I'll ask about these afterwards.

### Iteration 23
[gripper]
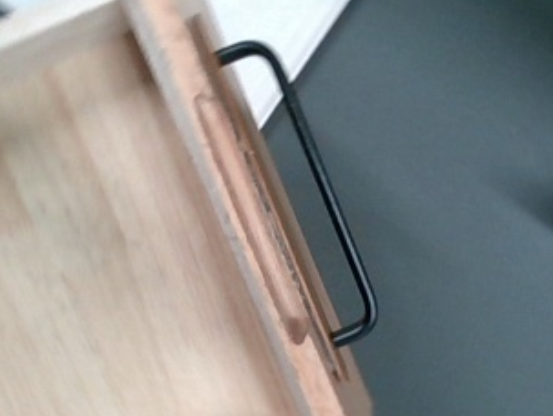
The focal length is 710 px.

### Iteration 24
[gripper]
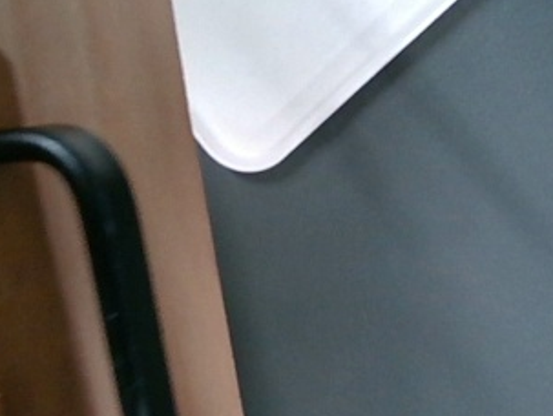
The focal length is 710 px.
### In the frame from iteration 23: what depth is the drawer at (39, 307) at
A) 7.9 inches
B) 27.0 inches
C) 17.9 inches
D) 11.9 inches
C)

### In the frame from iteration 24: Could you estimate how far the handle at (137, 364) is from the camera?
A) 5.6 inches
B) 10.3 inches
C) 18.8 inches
A)

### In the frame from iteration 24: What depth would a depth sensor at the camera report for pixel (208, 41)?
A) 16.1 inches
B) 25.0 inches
A)

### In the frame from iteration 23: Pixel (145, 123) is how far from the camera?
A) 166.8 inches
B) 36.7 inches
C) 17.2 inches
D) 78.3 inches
C)

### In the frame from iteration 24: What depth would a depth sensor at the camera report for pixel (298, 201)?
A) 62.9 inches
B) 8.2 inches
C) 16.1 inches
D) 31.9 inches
C)

